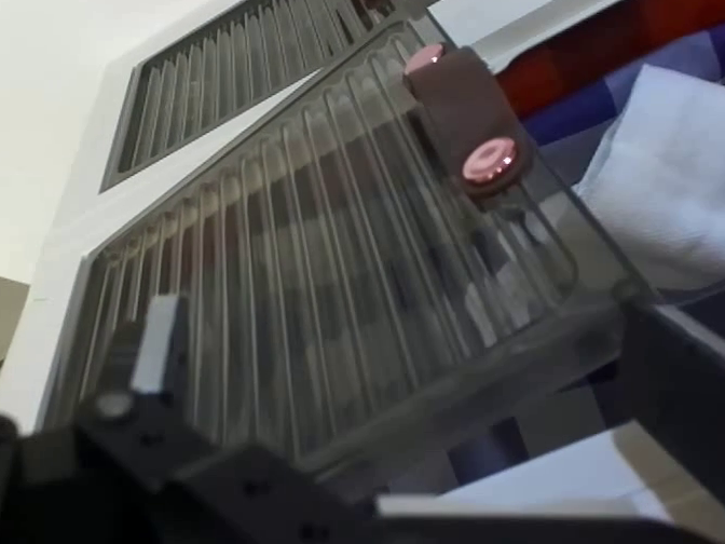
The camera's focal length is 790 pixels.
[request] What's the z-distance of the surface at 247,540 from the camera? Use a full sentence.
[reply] The distance between the lens and the surface at 247,540 is 8.5 centimeters.
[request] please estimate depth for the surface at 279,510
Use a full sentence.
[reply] The range from the camera to the surface at 279,510 is 8.9 centimeters.
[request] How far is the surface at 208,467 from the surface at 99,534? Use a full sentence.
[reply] The distance separating the surface at 208,467 and the surface at 99,534 is roughly 3.0 centimeters.
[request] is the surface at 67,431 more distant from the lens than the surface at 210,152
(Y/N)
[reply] N
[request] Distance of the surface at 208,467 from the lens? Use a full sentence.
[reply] Looking through the camera, the surface at 208,467 is about 9.5 centimeters away.
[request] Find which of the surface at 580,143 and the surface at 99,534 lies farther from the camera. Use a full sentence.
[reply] Between the surface at 99,534 and the surface at 580,143, the one that lies farther from the camera is the surface at 580,143.
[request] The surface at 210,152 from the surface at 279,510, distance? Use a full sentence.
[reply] The direct distance between the surface at 210,152 and the surface at 279,510 works out to 33.7 centimeters.
